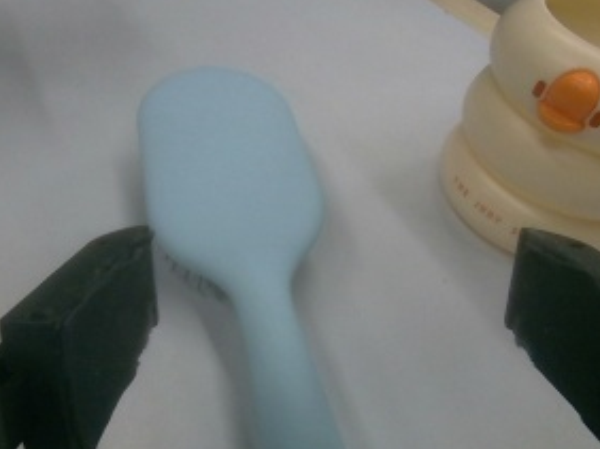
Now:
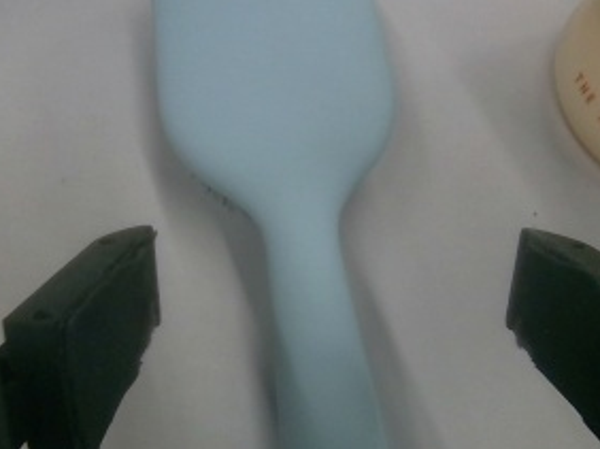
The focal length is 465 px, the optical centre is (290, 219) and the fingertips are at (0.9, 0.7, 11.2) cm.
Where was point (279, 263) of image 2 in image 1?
[247, 319]
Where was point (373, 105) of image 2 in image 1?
[307, 201]
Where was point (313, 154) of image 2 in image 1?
[266, 237]
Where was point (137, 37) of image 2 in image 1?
[123, 175]
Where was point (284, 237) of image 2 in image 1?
[249, 299]
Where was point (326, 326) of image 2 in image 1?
[289, 369]
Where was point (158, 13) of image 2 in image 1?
[145, 144]
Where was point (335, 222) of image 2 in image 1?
[287, 289]
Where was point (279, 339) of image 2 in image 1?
[252, 381]
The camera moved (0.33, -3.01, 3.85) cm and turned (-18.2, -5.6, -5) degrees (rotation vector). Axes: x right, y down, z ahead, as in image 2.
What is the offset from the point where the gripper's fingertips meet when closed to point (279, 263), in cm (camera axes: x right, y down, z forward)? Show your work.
In image 1: (247, 319)
Lens distortion: small
With the camera's turn undone = (247, 319) rotated by (18.2, 5.6, 5) degrees = (291, 168)
Disparity in y = 168 - 263 = -95 px
Pixels from centre = 168 - 219 = -51 px
Depth = (focal length * move down - pixels from centre * move ahead) / disparity = (465 * (-3.01) - (-51) * 3.85) / (-95) = (-1399.65 - (-196.35)) / (-95) = -1203.3 / (-95) = 12.7 cm
Right of the camera = (x - centre x) * depth / focal length = (279 - 290) * 12.7 / 465 = -0.3 cm
Down from the camera = (y - centre y) * depth / focal length = (263 - 219) * 12.7 / 465 = 1.2 cm
Offset = (right, down, depth) - fingertips = (-0.3, 1.2, 12.7) - (0.9, 0.7, 11.2) = (-1.2, 0.5, 1.5) cm
Between the fingers? maybe
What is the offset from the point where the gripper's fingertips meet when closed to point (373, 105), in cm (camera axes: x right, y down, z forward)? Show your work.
In image 1: (307, 201)
Lens distortion: small
With the camera's turn undone = (307, 201) rotated by (18.2, 5.6, 5) degrees = (364, 49)
Disparity in y = 49 - 105 = -56 px
Pixels from centre = 49 - 219 = -170 px
Depth = (focal length * move down - pixels from centre * move ahead) / disparity = (465 * (-3.01) - (-170) * 3.85) / (-56) = (-1399.65 - (-654.5)) / (-56) = -745.15 / (-56) = 13.3 cm
Right of the camera = (x - centre x) * depth / focal length = (373 - 290) * 13.3 / 465 = 2.4 cm
Down from the camera = (y - centre y) * depth / focal length = (105 - 219) * 13.3 / 465 = -3.3 cm
Offset = (right, down, depth) - fingertips = (2.4, -3.3, 13.3) - (0.9, 0.7, 11.2) = (1.5, -4.0, 2.1) cm
Between the fingers? no
